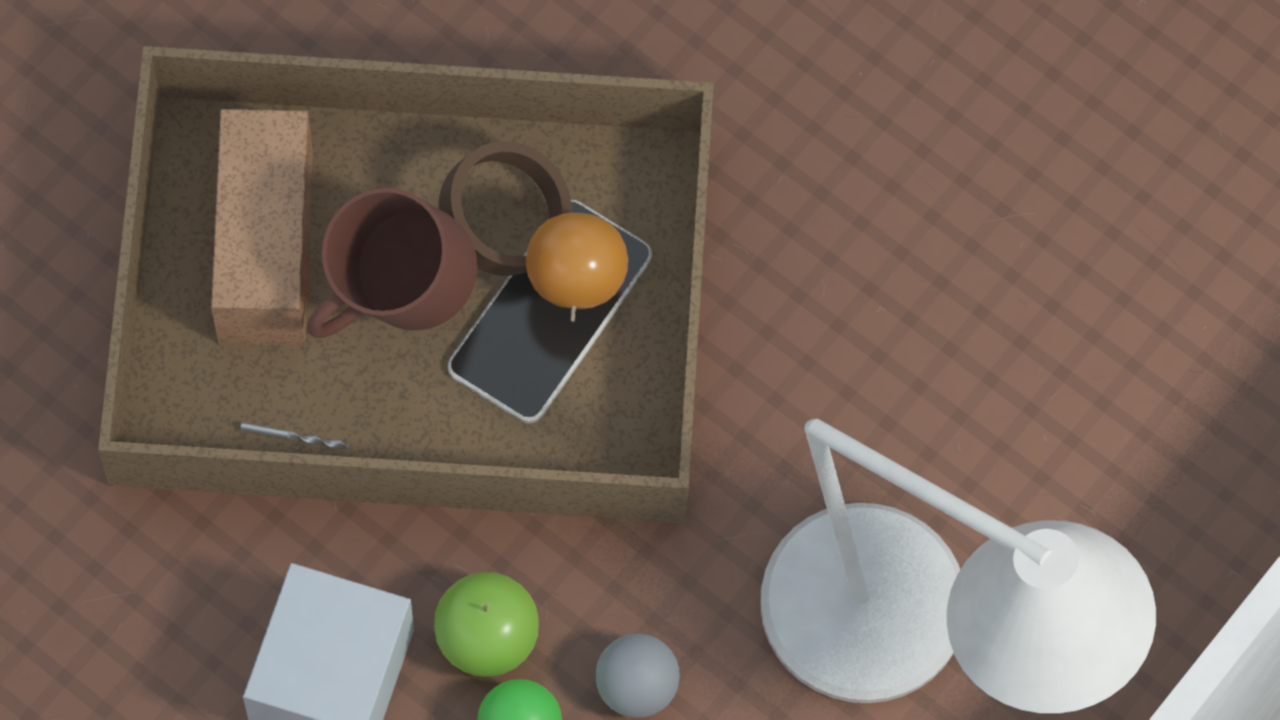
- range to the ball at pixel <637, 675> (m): 2.98
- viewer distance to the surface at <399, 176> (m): 3.16
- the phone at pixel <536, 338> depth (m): 3.11
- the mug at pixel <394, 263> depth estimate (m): 3.09
